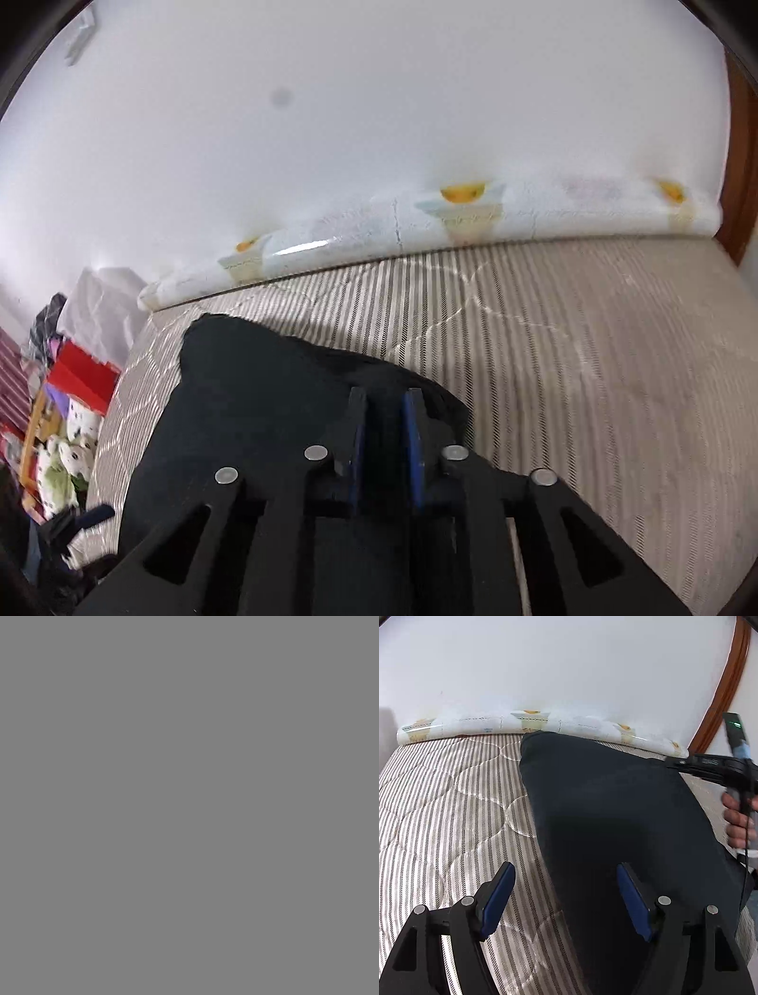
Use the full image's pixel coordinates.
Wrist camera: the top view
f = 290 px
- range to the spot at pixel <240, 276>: 12.6 inches.
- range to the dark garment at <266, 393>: 6.1 inches.
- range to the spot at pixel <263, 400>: 6.0 inches.
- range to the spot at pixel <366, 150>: 9.8 inches.
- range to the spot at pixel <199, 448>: 5.7 inches.
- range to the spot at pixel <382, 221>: 10.6 inches.
